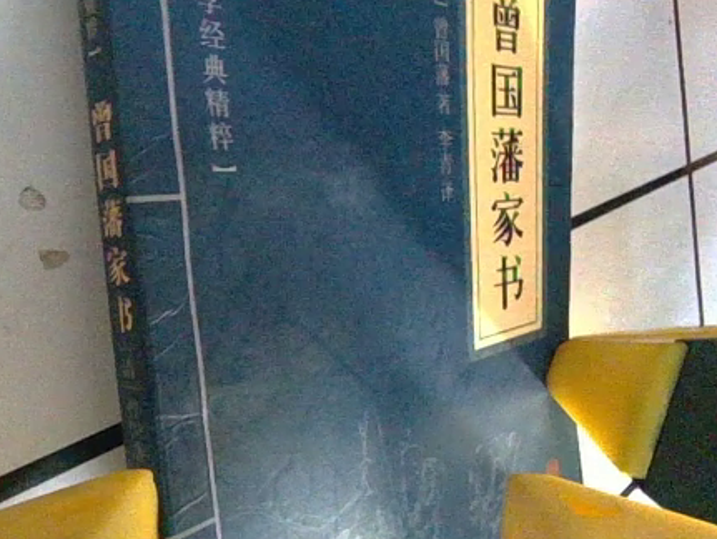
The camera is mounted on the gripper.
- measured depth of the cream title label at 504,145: 159 millimeters
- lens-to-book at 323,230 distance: 120 millimeters
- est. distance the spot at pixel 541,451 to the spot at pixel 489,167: 79 millimeters
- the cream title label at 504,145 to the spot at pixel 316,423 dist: 81 millimeters
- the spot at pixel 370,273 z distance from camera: 130 millimeters
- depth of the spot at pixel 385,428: 135 millimeters
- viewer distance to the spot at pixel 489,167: 155 millimeters
